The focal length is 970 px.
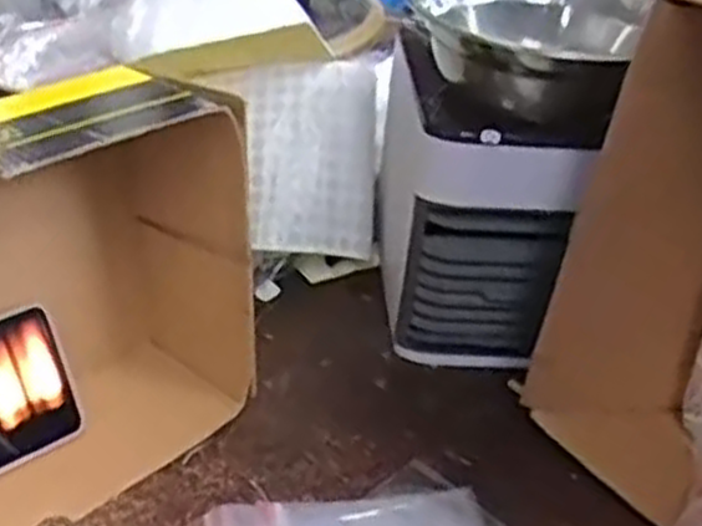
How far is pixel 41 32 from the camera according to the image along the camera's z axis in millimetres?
847

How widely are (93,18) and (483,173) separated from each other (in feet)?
1.63

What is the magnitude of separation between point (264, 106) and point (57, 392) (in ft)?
0.83

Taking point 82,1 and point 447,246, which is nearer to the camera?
point 447,246

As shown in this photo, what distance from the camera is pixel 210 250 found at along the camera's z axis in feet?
1.71

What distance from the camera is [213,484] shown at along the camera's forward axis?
0.51 m

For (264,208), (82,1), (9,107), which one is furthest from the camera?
(82,1)

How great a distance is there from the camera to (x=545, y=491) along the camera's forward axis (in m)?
0.54

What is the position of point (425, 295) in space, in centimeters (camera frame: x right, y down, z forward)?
(4.4, 2.0, 59.5)

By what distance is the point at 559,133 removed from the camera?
54.3cm

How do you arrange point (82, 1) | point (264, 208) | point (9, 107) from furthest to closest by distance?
1. point (82, 1)
2. point (264, 208)
3. point (9, 107)

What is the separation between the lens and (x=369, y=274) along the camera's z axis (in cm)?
68.9

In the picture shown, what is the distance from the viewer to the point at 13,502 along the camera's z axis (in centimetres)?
48.7

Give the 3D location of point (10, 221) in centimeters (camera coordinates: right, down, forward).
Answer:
(-18.0, -2.2, 49.6)

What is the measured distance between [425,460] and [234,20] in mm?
468

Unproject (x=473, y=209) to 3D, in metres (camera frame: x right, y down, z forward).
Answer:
(0.069, -0.030, 0.560)

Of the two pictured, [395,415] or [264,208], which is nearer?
[395,415]

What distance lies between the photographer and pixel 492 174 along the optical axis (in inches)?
21.42

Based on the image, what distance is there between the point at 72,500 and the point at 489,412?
249 mm

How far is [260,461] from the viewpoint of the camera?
0.53 m

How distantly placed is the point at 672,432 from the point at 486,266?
0.476ft

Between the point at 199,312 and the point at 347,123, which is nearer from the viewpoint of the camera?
the point at 199,312

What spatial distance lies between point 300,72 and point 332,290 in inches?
6.04
